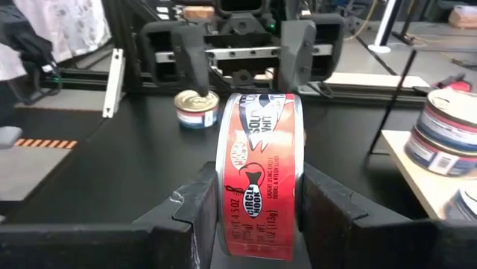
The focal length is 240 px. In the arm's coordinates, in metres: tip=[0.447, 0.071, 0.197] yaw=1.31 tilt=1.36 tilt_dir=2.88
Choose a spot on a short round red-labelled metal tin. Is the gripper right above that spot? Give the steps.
Short round red-labelled metal tin: at (258, 167)
Going straight down, the gripper lands at: (261, 174)
Error right in the image ≈ -0.003 m
Error up in the image ≈ -0.011 m, after correcting for the viewing angle (in raw pixels, the point is above the landing spot)
Image right, in the arm's axes = (cos(yaw), sin(yaw)) = (cos(1.31), sin(1.31)) = (0.258, 0.966)
Image up, in the arm's axes = (-sin(yaw), cos(yaw)) = (-0.966, 0.258)
Move = error right × image right + error up × image up = -0.003 × (0.258, 0.966) + (-0.011) × (-0.966, 0.258) = (0.010, -0.006) m
Target = tip + move = (0.447, 0.071) + (0.010, -0.006) = (0.457, 0.065) m
Length of the move = √(0.010² + (-0.006)²) = 0.012 m
Lined up (within 0.02 m)? 0.012 < 0.02, so yes
